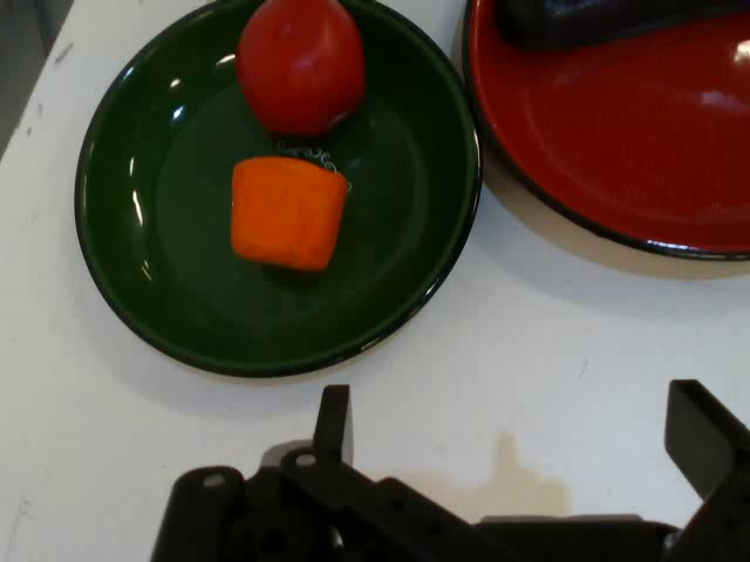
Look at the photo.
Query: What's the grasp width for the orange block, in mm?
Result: 54 millimeters.
